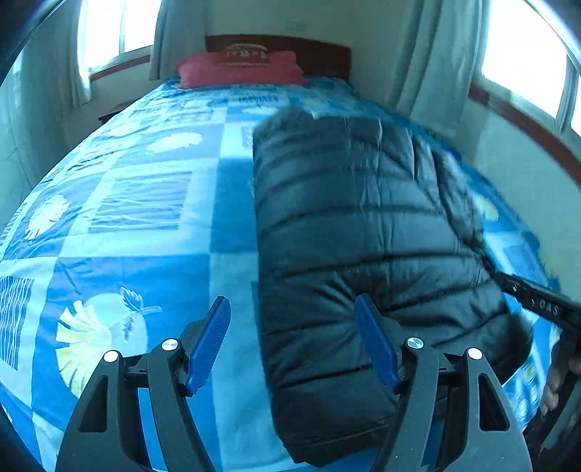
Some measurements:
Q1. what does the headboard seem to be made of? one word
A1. wood

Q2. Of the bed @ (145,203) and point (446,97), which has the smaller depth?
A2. bed @ (145,203)

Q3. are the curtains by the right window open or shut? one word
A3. open

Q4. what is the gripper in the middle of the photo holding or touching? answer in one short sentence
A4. it's touching the black quilted item on the bed.

